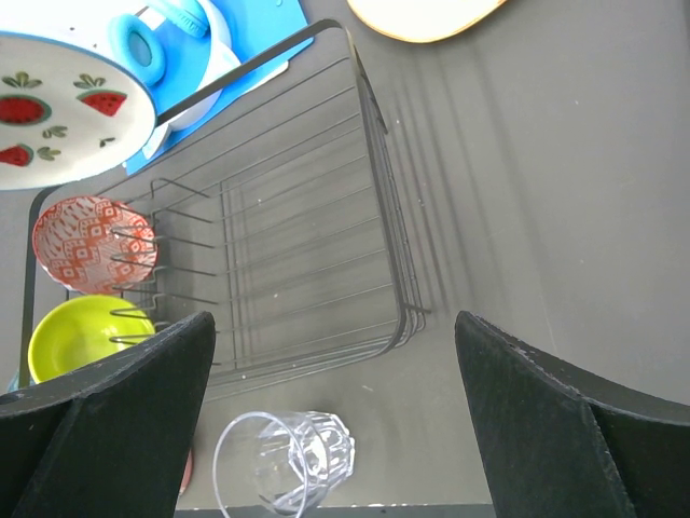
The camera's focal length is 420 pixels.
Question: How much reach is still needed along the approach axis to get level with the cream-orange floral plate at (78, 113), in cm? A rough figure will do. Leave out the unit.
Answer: 24

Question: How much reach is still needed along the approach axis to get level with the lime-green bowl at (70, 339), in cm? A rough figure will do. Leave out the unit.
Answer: 13

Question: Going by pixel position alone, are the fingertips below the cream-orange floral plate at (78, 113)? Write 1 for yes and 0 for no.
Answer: 1

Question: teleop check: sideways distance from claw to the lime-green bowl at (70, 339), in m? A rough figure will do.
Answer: 0.27 to the left

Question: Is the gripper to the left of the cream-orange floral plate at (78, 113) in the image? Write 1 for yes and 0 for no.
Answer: 0

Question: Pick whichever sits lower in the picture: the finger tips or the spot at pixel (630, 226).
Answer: the finger tips

